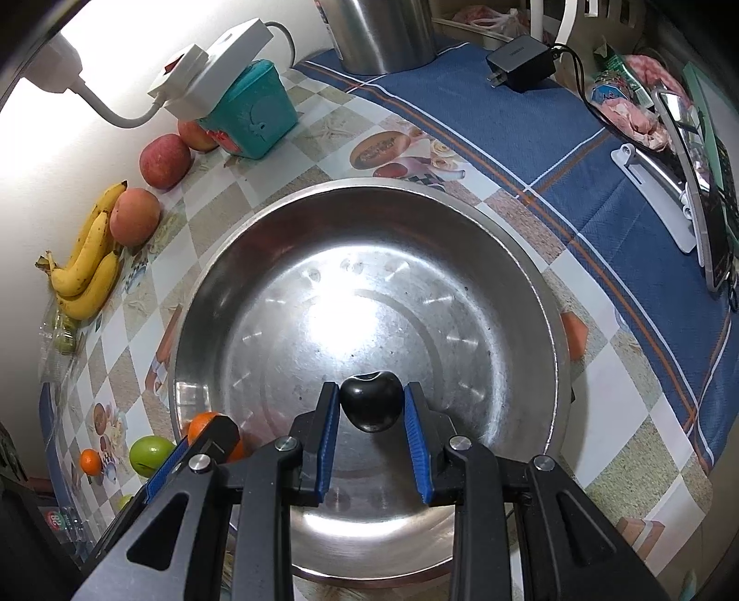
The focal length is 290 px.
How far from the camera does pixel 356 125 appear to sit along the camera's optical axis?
212mm

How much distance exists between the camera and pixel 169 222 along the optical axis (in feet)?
0.816

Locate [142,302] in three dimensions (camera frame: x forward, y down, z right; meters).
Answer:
(0.227, -0.016, -0.234)

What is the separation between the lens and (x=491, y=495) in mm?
54

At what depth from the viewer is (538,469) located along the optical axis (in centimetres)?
6.2

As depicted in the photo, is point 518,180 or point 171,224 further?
point 171,224

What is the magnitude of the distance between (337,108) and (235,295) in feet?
0.688

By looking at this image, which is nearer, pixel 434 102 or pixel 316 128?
pixel 434 102

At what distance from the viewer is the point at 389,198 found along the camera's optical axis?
151 millimetres

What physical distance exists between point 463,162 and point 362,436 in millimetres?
196

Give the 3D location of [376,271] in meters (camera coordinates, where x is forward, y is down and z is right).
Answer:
(0.171, -0.028, 0.005)

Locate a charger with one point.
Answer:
(520,63)

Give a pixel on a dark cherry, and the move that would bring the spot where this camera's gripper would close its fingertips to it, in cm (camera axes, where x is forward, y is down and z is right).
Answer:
[371,401], offset (-1.7, -0.3, 0.0)

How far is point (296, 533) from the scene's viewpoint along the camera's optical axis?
12.9cm

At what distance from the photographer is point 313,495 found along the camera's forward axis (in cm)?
6.3

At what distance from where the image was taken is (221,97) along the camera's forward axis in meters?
0.151

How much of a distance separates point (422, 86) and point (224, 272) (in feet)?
0.843

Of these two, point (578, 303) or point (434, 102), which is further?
point (434, 102)

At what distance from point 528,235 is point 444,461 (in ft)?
0.476
